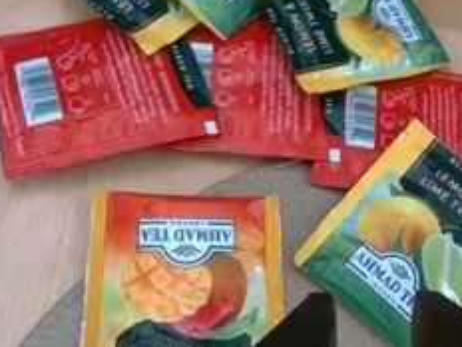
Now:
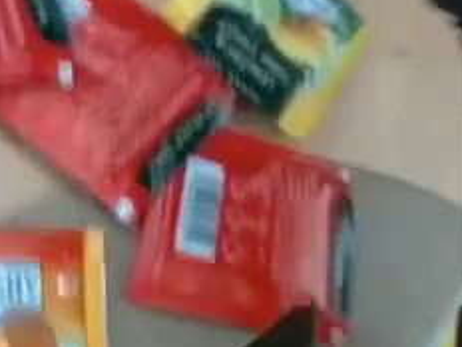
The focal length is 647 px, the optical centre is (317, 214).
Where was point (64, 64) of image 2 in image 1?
[210, 117]
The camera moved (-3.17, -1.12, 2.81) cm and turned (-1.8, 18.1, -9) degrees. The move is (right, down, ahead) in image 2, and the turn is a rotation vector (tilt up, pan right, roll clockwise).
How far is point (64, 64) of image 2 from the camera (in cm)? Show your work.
Match in image 1: (210, 117)
Lens distortion: small
Without the rotation = (210, 117) rotated by (1.8, -18.1, 9) degrees = (1, 50)
Disparity in x = 1 − 64 = -63 px
Pixels from centre = 1 − 317 = -316 px
Depth = (focal length × move right − pixels from centre × move ahead) ÷ disparity = (647 × (-3.17) − (-316) × 2.81) ÷ (-63) = (-2050.99 − (-887.96)) ÷ (-63) = -1163.03 ÷ (-63) = 18.5 cm
